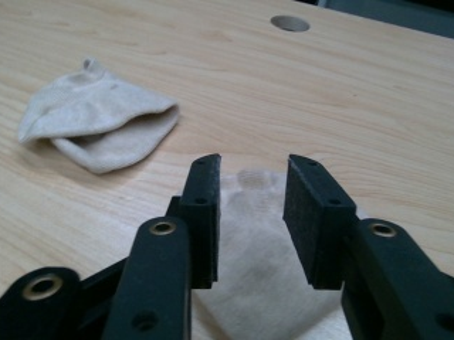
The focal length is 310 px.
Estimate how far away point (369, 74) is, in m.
0.312
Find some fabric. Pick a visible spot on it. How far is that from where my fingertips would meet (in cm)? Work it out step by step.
Where the fingertips would meet: at (252, 187), depth ~ 11.2 cm
Fabric: at (105, 119), depth ~ 19.6 cm
Ahead = object depth - fingertip depth = 19.6 - 11.2 = 8.4 cm
Right of the fingertips ~ -8.7 cm
Down from the fingertips ~ -3.8 cm
Distance = sqrt(ahead**2 + right**2 + down**2) = sqrt(8.4**2 + (-8.7)**2 + (-3.8)**2) = 12.7 cm
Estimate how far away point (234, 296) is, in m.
0.141
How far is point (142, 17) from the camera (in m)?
0.351
